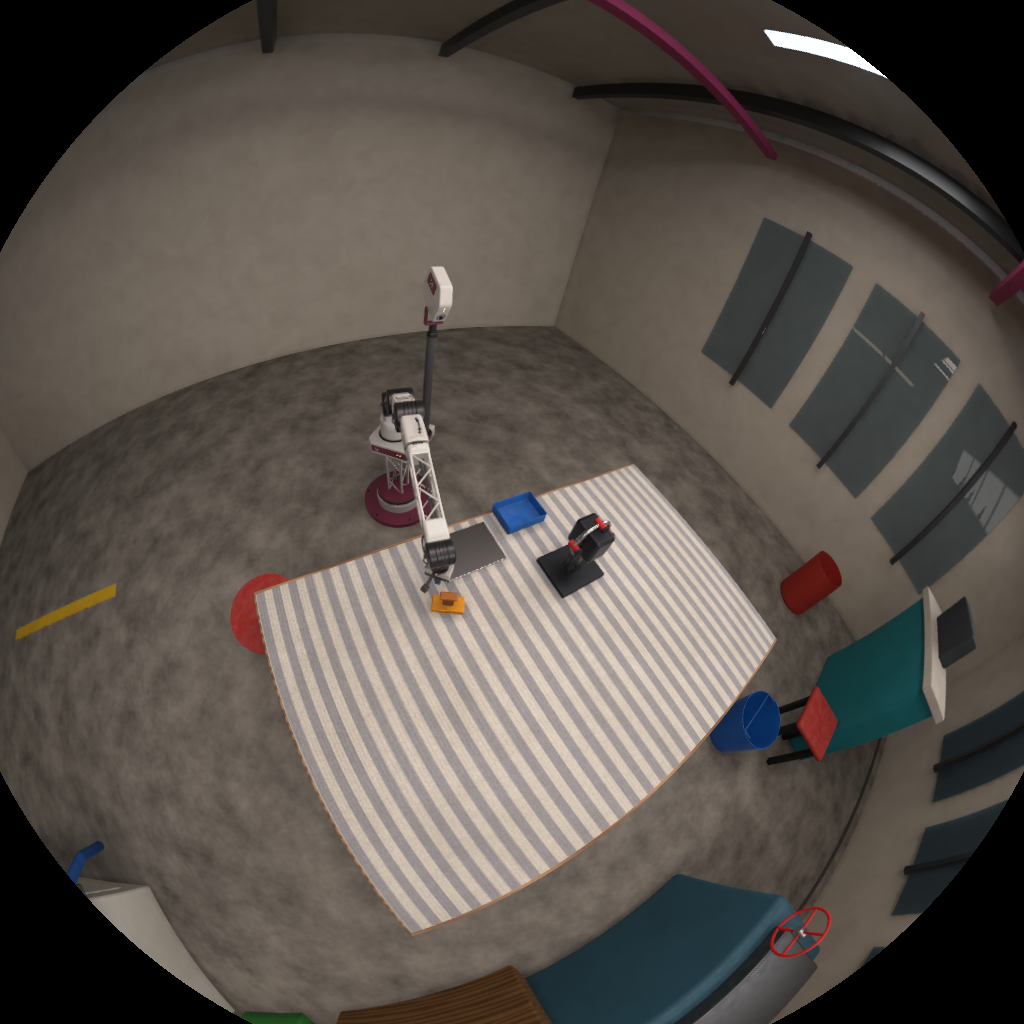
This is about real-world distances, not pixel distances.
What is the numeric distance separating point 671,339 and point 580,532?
4183 mm

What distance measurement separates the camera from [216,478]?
2336 millimetres

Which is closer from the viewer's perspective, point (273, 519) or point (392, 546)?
point (392, 546)

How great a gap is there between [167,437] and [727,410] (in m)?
6.824

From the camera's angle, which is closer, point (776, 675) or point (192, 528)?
point (192, 528)

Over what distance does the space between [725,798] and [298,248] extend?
6783 millimetres

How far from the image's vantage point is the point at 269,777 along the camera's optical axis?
120.5 cm

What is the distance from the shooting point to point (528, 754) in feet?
3.371

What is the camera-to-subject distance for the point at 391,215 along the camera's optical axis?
3.044 meters

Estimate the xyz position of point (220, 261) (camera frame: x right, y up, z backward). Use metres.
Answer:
(-3.411, 2.931, -2.230)

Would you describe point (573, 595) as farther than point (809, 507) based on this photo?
No

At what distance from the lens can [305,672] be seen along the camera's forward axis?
40.48 inches

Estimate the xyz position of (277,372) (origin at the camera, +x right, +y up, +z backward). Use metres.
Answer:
(-2.992, 1.780, -3.461)

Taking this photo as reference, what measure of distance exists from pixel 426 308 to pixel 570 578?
58.65 inches

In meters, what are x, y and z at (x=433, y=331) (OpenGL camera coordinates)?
(-0.411, 0.946, -1.614)

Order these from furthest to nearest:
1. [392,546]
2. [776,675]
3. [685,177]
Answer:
[685,177] → [776,675] → [392,546]

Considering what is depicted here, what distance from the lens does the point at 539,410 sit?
12.631 feet

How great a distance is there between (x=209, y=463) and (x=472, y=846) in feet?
11.794

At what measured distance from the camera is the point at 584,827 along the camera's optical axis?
86.1 cm

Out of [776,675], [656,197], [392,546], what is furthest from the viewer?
[656,197]

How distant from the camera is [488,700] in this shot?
1135 mm

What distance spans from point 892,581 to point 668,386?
4.056 metres

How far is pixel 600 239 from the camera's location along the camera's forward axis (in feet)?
13.969
